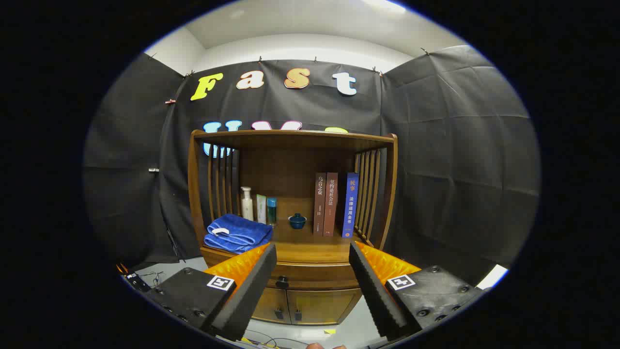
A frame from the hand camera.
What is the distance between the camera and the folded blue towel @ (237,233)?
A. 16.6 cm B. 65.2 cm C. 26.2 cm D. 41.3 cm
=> D
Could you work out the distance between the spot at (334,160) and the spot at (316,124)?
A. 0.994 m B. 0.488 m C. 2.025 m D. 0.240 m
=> B
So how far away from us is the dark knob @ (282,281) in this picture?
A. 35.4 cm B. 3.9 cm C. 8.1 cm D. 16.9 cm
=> A
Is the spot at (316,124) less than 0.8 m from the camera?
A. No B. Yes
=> A
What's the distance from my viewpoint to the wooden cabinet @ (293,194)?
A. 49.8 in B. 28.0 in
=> B
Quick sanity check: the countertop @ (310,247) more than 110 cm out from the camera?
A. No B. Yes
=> A
